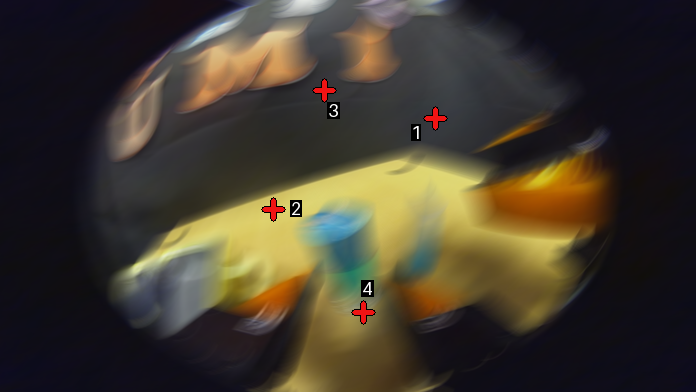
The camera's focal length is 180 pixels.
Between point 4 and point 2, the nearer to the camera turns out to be point 4.
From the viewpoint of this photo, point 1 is 68.7 centimetres away.
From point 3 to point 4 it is 65.1 centimetres.
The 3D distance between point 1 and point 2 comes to 82.7 centimetres.
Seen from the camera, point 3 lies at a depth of 47.6 centimetres.
